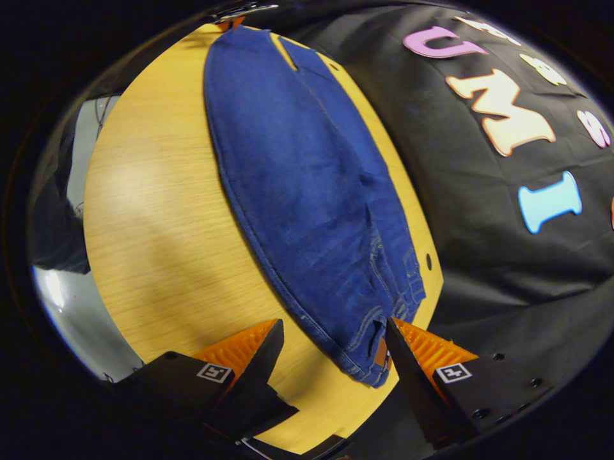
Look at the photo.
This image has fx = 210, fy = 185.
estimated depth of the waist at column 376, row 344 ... 8.2 inches
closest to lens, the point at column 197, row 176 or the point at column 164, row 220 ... the point at column 164, row 220
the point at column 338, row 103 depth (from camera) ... 13.9 inches
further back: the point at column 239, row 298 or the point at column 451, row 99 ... the point at column 451, row 99
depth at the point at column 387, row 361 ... 8.3 inches
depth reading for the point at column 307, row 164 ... 8.7 inches
